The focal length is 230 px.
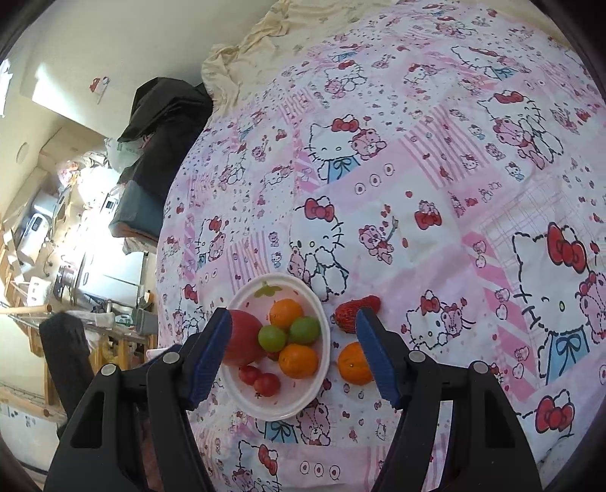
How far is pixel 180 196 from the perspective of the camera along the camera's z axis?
0.560 meters

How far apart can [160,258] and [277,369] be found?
42.1 centimetres

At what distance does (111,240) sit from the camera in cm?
212.9

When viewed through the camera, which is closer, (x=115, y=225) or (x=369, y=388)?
(x=369, y=388)

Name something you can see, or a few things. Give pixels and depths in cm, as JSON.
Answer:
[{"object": "loose strawberry", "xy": [350, 310], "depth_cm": 21.6}, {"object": "plate", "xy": [273, 412], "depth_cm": 23.6}, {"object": "dark garment", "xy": [163, 110], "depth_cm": 88.1}, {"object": "pink patterned cloth", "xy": [416, 170], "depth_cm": 21.6}]

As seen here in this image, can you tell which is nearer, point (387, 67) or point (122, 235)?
point (387, 67)

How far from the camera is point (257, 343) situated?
0.285m

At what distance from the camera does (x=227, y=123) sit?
70.4 cm

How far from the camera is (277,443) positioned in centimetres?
21.8

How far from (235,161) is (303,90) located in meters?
0.237

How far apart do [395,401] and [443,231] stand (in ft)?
0.594

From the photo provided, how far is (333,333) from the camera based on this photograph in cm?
24.6

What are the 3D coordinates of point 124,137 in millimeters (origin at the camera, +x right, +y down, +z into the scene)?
(-933, -629, 916)

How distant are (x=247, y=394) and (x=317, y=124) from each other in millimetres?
438

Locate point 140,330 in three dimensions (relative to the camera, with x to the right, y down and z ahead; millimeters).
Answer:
(-1106, 570, 1350)

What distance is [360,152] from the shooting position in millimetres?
287

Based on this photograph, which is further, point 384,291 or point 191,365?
point 384,291

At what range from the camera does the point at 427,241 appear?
19.9 cm
